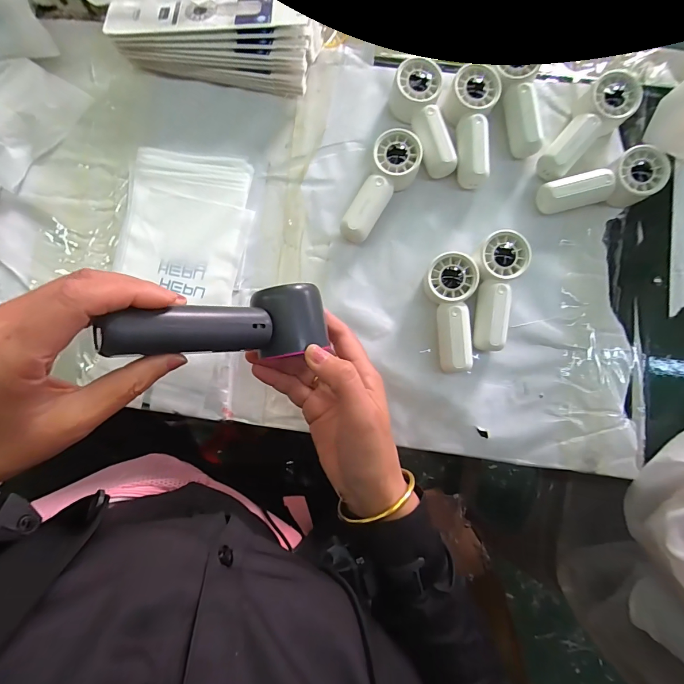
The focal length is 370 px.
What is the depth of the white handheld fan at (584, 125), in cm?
36.8
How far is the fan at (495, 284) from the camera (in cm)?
35.8
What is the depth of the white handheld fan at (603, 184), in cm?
36.1
